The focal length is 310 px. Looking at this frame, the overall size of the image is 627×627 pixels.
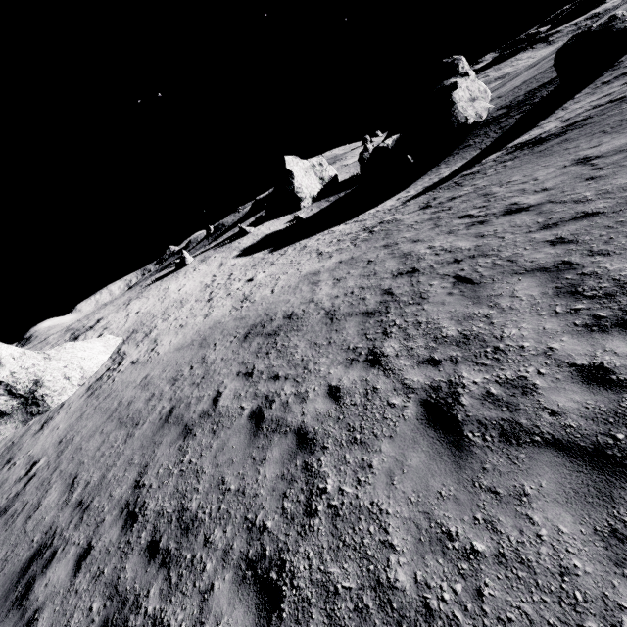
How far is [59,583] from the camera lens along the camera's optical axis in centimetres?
586

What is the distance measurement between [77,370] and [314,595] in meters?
18.6

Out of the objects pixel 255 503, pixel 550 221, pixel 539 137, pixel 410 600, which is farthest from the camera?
pixel 539 137

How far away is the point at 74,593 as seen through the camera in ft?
17.9

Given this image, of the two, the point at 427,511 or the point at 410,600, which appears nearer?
the point at 410,600

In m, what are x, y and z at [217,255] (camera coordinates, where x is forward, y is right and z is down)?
(37.19, -11.33, -6.91)

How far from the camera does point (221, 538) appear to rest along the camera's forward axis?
4859 millimetres

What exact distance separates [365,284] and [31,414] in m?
17.3

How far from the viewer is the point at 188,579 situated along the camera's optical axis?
4.56 meters

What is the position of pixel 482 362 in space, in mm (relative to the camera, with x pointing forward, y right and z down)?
(5051, 2723, 797)

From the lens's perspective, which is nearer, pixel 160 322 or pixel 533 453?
pixel 533 453

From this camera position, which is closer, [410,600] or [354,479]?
[410,600]

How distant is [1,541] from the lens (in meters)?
8.15

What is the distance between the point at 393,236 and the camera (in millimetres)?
15039

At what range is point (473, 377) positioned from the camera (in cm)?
489

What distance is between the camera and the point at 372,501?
4.08 metres

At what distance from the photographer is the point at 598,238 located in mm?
6117

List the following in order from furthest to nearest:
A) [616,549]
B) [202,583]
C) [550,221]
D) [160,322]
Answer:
1. [160,322]
2. [550,221]
3. [202,583]
4. [616,549]

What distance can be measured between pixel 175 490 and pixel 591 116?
871 inches

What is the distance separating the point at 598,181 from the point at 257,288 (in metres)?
15.6

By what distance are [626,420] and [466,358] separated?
2.17 m

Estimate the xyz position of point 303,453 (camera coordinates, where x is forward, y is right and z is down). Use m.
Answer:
(5.46, -0.18, 2.43)

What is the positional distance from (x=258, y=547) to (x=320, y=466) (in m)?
1.36
